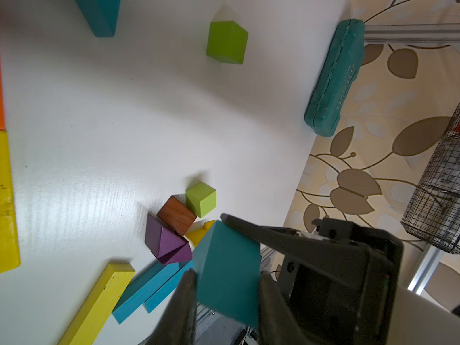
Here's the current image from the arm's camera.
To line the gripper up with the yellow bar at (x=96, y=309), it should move 13.4 centimetres left and 11.9 centimetres down.
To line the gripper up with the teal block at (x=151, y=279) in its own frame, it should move 9.6 centimetres left and 13.8 centimetres down.
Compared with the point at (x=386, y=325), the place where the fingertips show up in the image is higher.
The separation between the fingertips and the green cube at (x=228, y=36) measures 20.1 centimetres.
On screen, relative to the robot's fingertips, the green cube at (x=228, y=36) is higher.
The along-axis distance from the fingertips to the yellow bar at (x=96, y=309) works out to 5.4 centimetres.
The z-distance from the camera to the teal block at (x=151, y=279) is 24.6 centimetres.
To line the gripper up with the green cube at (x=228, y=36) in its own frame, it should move 0.2 centimetres right and 11.4 centimetres up.
